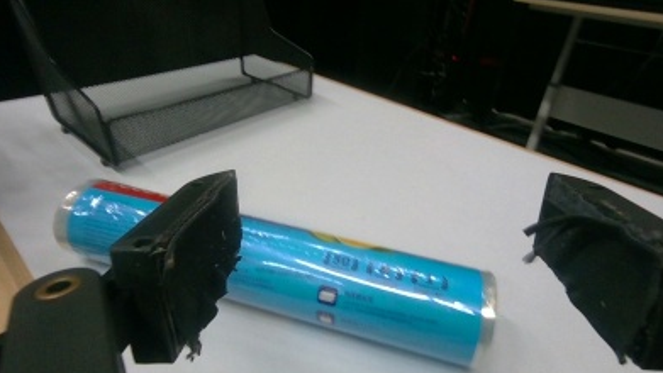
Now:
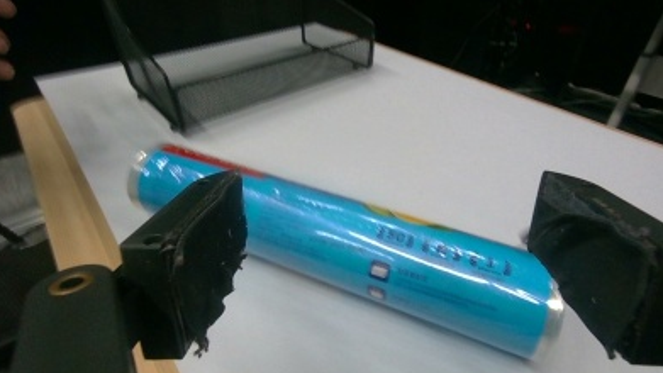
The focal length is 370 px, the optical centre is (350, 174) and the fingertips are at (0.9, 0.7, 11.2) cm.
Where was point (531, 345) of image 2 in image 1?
[469, 352]
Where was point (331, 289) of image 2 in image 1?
[280, 318]
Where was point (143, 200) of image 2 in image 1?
[73, 242]
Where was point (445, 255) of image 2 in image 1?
[388, 275]
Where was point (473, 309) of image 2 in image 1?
[417, 325]
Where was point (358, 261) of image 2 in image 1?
[307, 289]
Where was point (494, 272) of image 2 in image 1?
[433, 288]
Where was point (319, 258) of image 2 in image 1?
[266, 288]
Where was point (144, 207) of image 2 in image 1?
[74, 249]
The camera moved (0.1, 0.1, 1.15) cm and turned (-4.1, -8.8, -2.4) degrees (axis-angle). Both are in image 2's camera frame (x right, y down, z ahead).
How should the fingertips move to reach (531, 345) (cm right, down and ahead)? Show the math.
In image 1: (469, 352)
Lens distortion: small
Without the rotation = (469, 352) rotated by (4.1, 8.8, 2.4) degrees = (523, 336)
Parallax in y = 336 − 345 = -9 px, too small to triangulate
Depth ≈ 19.7 cm
Right of the camera = (x − centre x) × depth / focal length = (531 − 350) × 19.7 / 370 = 9.6 cm
Down from the camera = (y − centre y) × depth / focal length = (345 − 174) × 19.7 / 370 = 9.1 cm
From the fingertips = (right, down, depth) − fingertips = (9.6, 9.1, 19.7) − (0.9, 0.7, 11.2) = (8.7, 8.4, 8.5) cm
If I closed now, would that point be between the fingertips? no
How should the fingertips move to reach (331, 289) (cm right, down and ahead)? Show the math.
In image 1: (280, 318)
Lens distortion: small
Without the rotation = (280, 318) rotated by (4.1, 8.8, 2.4) degrees = (333, 284)
Parallax in y = 284 − 289 = -5 px, too small to triangulate
Depth ≈ 25.8 cm
Right of the camera = (x − centre x) × depth / focal length = (331 − 350) × 25.8 / 370 = -1.3 cm
Down from the camera = (y − centre y) × depth / focal length = (289 − 174) × 25.8 / 370 = 8.0 cm
From the fingertips = (right, down, depth) − fingertips = (-1.3, 8.0, 25.8) − (0.9, 0.7, 11.2) = (-2.2, 7.3, 14.6) cm
If I closed now, would that point be between the fingertips? no
